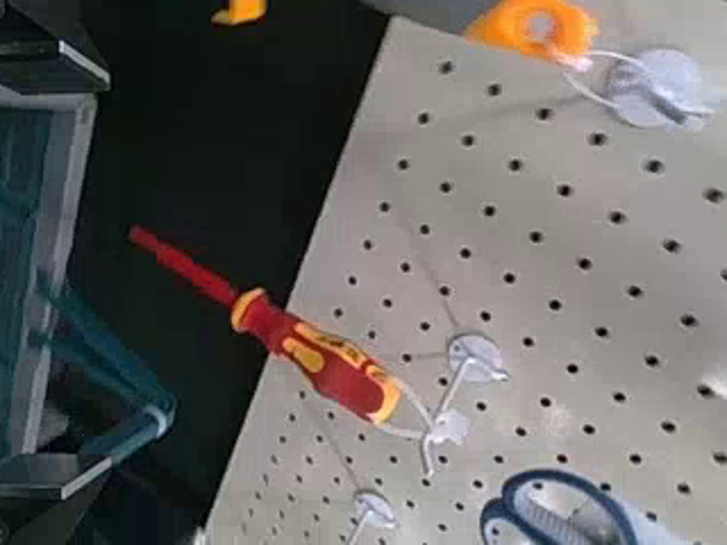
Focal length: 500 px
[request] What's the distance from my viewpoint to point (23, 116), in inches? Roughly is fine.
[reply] 11 inches.
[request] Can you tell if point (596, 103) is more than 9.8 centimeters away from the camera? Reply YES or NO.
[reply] YES.
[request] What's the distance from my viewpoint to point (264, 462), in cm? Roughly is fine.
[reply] 44 centimeters.
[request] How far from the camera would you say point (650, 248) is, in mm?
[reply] 250 millimeters.
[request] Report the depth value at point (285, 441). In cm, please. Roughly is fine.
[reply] 42 centimeters.
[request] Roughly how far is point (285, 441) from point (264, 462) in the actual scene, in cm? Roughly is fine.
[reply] 4 centimeters.
